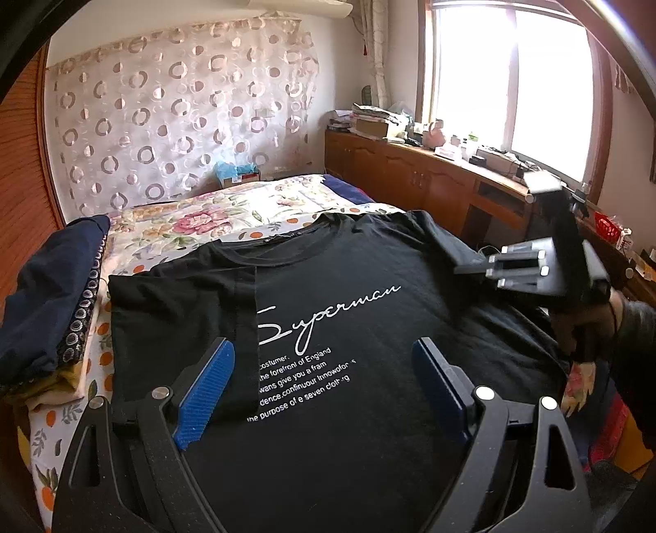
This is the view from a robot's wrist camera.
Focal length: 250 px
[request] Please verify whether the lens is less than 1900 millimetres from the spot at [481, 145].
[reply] Yes
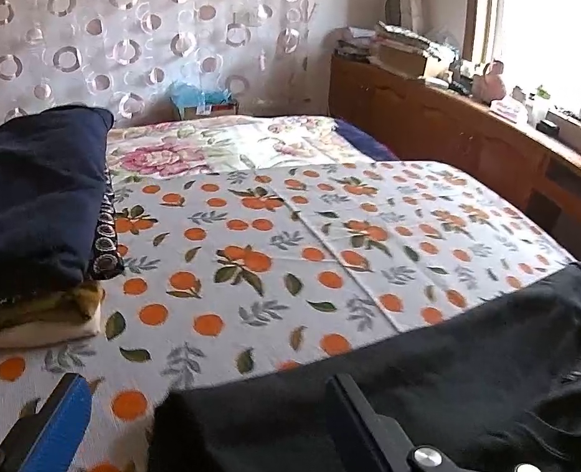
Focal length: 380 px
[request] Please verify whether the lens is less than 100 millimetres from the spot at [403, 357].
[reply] No
